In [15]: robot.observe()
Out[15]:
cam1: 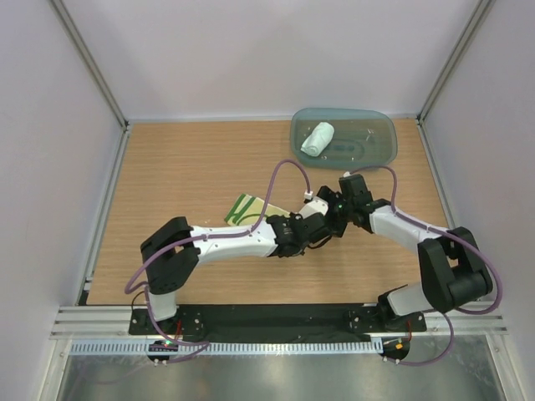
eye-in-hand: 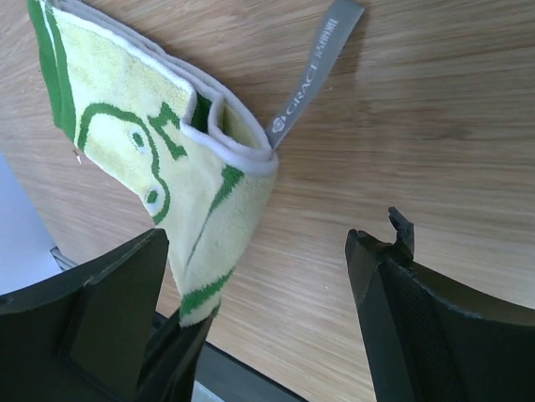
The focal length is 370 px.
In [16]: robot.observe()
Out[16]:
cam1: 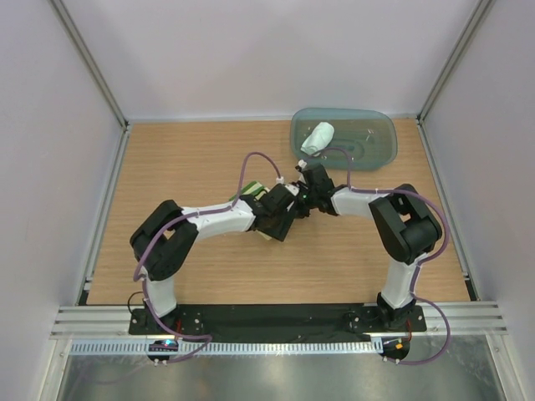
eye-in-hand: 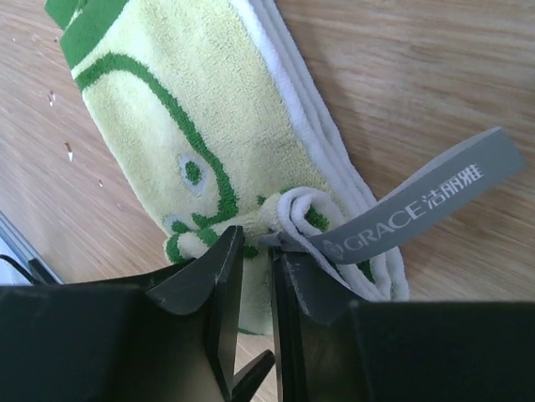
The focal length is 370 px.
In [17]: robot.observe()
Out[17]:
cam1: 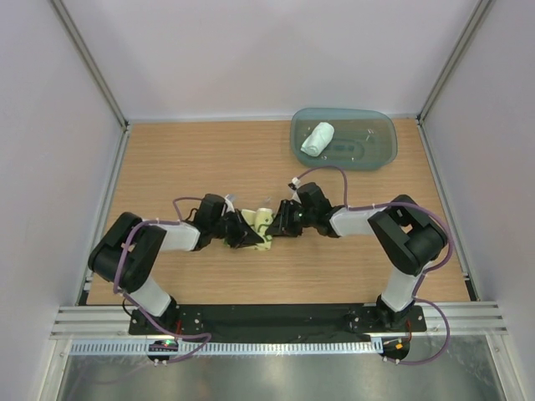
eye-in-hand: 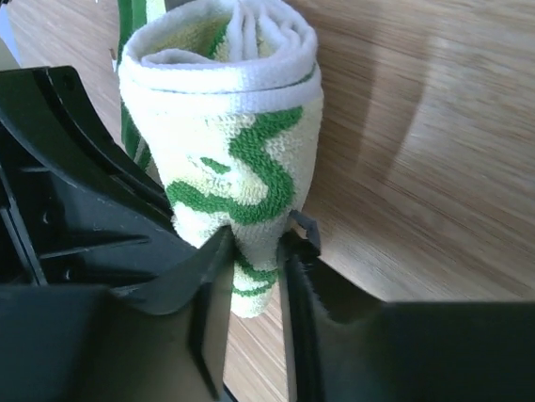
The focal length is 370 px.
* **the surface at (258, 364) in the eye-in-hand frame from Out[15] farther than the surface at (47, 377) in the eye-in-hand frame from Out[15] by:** 28 cm
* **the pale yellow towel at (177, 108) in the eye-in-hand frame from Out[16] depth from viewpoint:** 15 cm
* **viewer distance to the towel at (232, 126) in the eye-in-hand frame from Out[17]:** 10 cm
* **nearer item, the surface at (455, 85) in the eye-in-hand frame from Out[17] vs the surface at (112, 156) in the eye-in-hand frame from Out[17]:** the surface at (455, 85) in the eye-in-hand frame from Out[17]
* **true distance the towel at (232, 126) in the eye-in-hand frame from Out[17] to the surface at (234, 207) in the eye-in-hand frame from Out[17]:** 3 cm
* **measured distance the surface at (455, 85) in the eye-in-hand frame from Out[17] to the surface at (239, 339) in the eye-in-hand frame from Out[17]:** 21 cm
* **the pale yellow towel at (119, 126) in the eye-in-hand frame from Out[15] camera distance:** 25 cm
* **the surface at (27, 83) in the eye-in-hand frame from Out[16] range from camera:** 30 cm
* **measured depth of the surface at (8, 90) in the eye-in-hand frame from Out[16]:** 34 cm
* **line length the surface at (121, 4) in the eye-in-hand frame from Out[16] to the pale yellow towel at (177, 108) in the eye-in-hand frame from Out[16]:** 5 cm
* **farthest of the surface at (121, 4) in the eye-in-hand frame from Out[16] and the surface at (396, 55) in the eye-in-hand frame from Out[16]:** the surface at (121, 4) in the eye-in-hand frame from Out[16]
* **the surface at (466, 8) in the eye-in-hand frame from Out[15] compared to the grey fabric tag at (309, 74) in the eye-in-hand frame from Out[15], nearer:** the surface at (466, 8) in the eye-in-hand frame from Out[15]
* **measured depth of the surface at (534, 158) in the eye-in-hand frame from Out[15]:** 12 cm
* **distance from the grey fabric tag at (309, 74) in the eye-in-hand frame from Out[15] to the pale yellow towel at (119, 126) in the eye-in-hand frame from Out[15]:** 16 cm
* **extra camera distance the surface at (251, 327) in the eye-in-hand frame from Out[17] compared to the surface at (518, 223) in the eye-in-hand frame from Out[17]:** 14 cm
